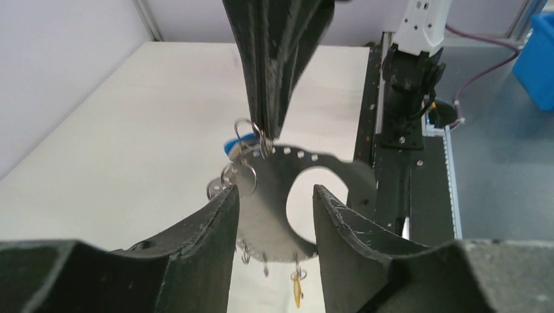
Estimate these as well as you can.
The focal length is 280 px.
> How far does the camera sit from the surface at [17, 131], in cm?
60.8 cm
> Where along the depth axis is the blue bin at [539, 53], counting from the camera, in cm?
51.3 cm
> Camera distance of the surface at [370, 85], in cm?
62.9 cm
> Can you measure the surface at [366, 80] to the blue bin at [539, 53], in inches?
12.1 in
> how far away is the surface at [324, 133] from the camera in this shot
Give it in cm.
55.5 cm
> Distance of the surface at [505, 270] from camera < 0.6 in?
no
